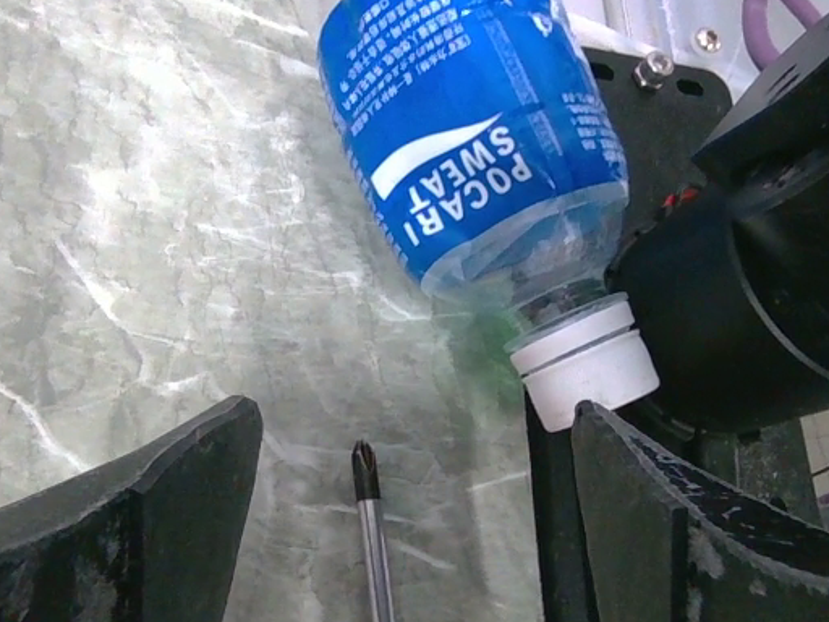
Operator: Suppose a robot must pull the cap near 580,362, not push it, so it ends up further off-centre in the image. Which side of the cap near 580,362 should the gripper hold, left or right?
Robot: right
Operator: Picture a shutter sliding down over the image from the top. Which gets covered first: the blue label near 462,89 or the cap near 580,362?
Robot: the blue label
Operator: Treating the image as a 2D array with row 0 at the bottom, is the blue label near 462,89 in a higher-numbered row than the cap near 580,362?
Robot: yes
